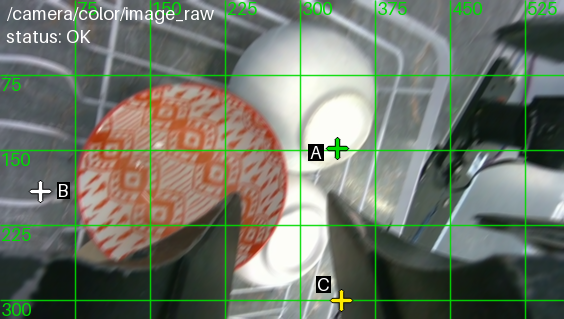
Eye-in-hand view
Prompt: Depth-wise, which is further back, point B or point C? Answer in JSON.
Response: {"value": "point B"}

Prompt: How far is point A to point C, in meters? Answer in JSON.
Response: {"value_m": 0.113}

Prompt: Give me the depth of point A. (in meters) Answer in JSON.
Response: {"value_m": 0.201}

